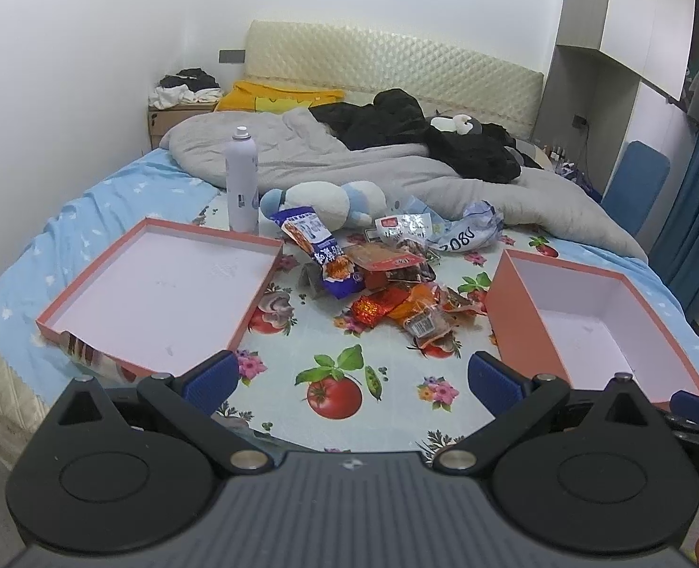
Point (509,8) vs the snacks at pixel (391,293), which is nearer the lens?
The snacks at pixel (391,293).
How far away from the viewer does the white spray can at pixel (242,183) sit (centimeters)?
Approximately 58.8 cm.
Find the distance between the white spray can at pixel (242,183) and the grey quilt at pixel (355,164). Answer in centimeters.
Approximately 37.7 cm.
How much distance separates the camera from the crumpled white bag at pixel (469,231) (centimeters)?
Approximately 73.4 cm.
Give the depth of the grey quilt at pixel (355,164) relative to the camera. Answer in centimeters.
Approximately 87.6 cm.
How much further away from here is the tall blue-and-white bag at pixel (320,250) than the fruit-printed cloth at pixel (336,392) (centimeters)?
Approximately 13.6 cm.
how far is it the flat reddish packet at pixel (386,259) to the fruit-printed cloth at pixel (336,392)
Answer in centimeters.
Approximately 24.9 cm.
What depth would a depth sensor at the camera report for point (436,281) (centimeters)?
Approximately 65.7 cm.
